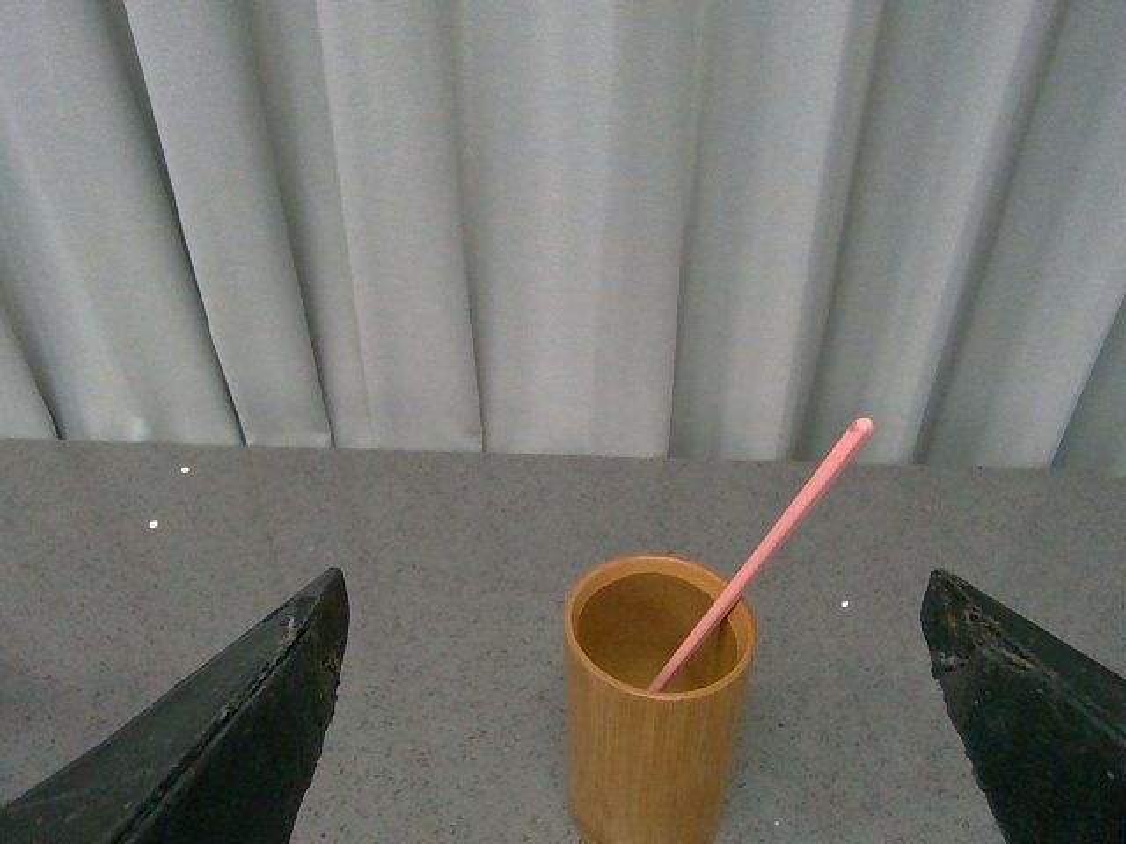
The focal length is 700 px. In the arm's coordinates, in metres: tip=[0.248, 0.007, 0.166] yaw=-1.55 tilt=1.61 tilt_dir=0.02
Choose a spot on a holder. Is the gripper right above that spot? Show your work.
Holder: pixel (658, 700)
Spot straight below the gripper: below the image
Error right in the image ≈ 0.024 m
Error up in the image ≈ 0.112 m
Image right, in the arm's axes = (cos(yaw), sin(yaw)) = (cos(-1.55), sin(-1.55)) = (0.021, -1.000)
Image up, in the arm's axes = (-sin(yaw), cos(yaw)) = (1.000, 0.021)
Move = error right · image right + error up · image up = 0.024 · (0.021, -1.000) + 0.112 · (1.000, 0.021) = (0.113, -0.022) m
Target = tip + move = (0.248, 0.007) + (0.113, -0.022) = (0.361, -0.015) m
Length of the move = √(0.113² + (-0.022)²) = 0.115 m
Lined up (within 0.02 m)? 0.115 ≥ 0.02, so no
